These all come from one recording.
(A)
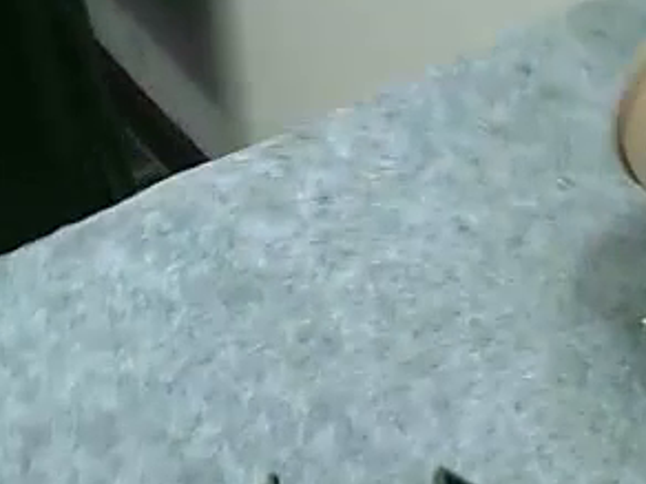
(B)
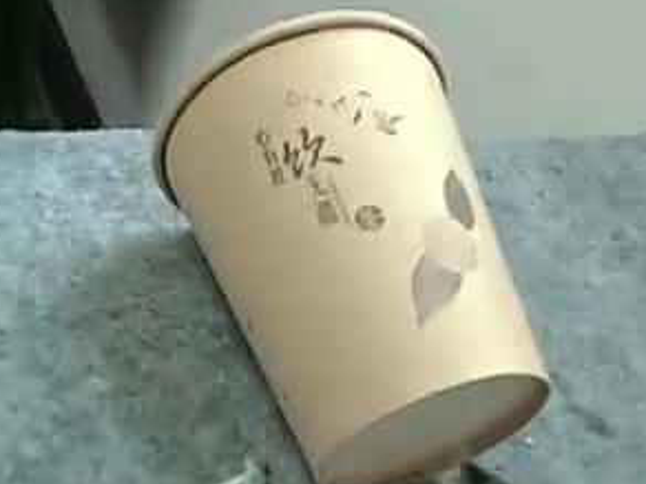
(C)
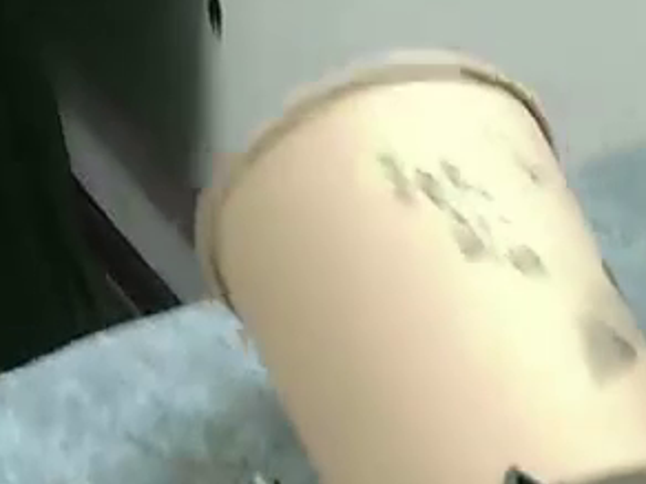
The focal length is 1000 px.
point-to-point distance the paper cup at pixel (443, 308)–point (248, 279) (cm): 3.5
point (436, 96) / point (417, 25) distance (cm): 40.6
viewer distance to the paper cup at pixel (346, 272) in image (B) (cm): 18.9
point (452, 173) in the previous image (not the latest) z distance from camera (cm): 20.1
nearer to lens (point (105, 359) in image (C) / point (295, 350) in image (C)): point (295, 350) in image (C)
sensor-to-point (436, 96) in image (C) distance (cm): 15.8
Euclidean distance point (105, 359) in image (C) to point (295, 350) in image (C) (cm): 7.1
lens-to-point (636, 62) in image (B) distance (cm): 47.3
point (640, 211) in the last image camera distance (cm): 24.6
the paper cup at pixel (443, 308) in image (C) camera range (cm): 13.9
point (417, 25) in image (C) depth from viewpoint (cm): 55.2
